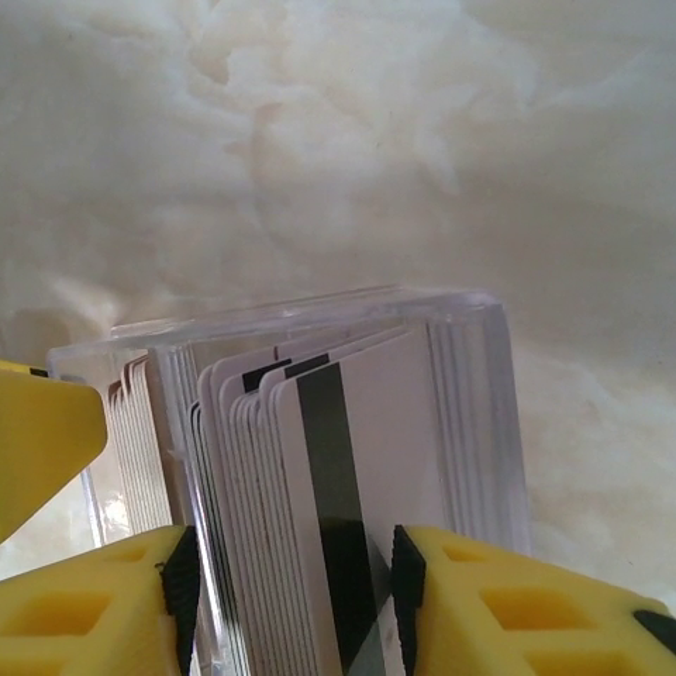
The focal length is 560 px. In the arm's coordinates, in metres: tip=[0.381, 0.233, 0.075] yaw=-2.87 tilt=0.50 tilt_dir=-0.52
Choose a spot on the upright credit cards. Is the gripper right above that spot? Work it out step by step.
Upright credit cards: at (330, 421)
Where the gripper would land: (296, 553)
Offset right in the picture ≈ 0.003 m
Offset up in the picture ≈ 0.021 m
Picture right, in the arm's axes = (cos(yaw), sin(yaw)) = (cos(-2.87), sin(-2.87)) = (-0.963, -0.268)
Picture up, in the arm's axes = (-sin(yaw), cos(yaw)) = (0.268, -0.963)
Move = offset right × picture right + offset up × picture up = 0.003 × (-0.963, -0.268) + 0.021 × (0.268, -0.963) = (0.003, -0.021) m
Target = tip + move = (0.381, 0.233) + (0.003, -0.021) = (0.384, 0.212) m
Length of the move = √(0.003² + (-0.021)²) = 0.021 m
Lined up (within 0.02 m)? 0.021 ≥ 0.02, so no
